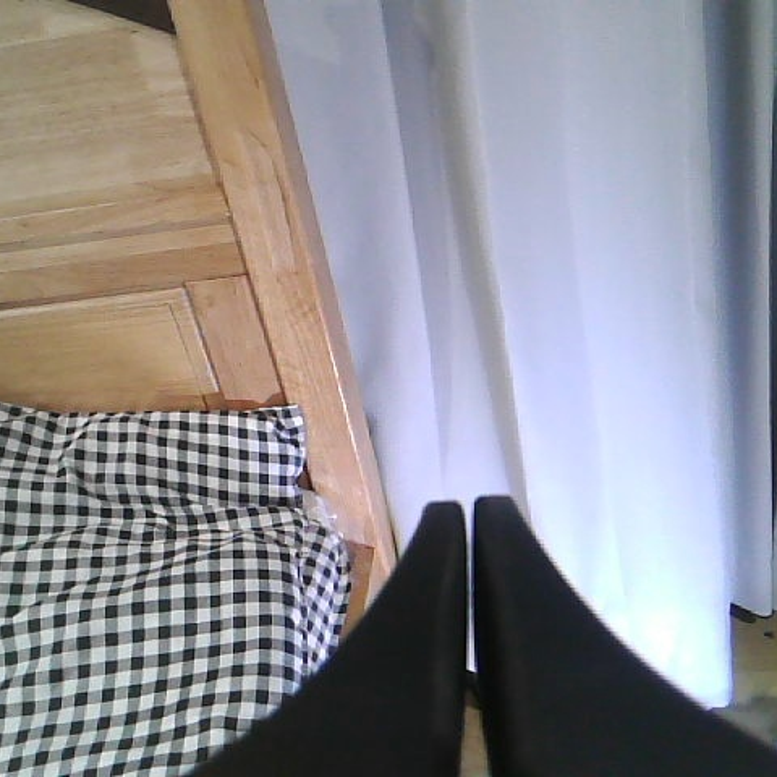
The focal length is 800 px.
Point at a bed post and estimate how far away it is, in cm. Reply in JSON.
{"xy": [225, 41], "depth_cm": 66.8}
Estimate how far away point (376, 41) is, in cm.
80.2
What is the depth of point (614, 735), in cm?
6.2
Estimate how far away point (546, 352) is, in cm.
87.2
